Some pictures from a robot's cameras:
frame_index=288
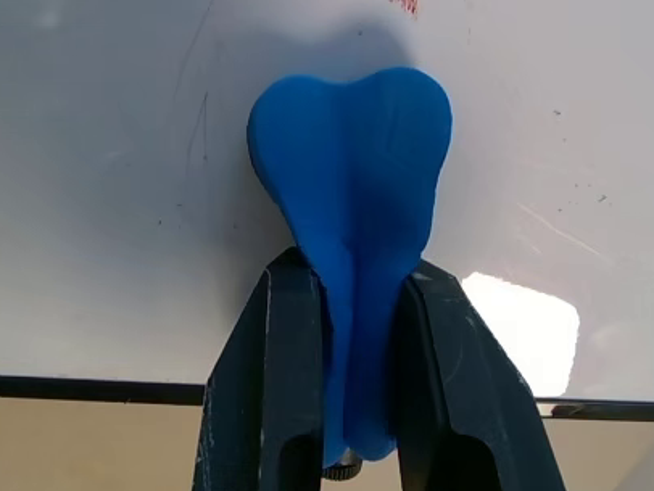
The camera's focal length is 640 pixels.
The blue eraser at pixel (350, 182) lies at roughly 4 inches from the camera.
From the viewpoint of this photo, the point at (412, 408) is 4 inches away.
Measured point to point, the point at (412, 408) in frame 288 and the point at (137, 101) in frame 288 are 3 inches apart.
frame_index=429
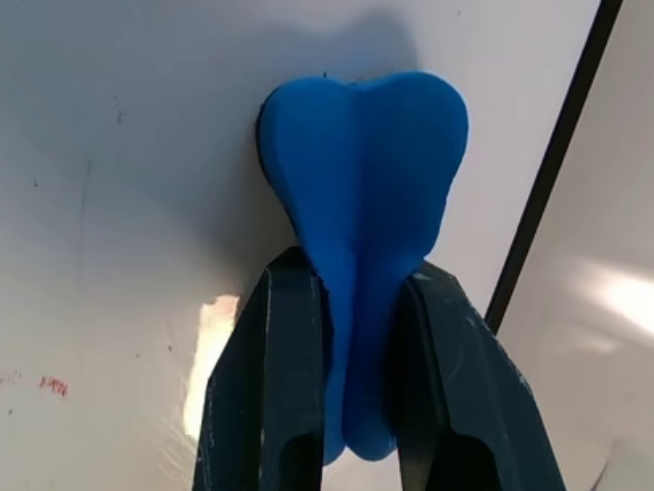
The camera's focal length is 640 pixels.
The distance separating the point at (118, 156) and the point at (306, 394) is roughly 2 inches.
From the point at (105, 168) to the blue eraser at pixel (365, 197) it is 2 inches.
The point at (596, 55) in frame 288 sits 5 inches from the camera.
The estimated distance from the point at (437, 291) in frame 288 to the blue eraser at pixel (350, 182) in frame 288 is 1 inch.
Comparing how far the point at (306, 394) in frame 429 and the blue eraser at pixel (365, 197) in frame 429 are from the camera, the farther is the blue eraser at pixel (365, 197) in frame 429.
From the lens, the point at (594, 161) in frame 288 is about 6 inches away.
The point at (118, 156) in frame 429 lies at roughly 4 inches from the camera.
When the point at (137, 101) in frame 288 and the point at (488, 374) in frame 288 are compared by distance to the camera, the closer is the point at (488, 374) in frame 288.
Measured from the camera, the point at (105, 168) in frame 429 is 4 inches away.
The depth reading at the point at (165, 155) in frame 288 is 5 inches.
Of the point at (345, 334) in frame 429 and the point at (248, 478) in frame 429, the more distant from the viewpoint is the point at (345, 334) in frame 429.
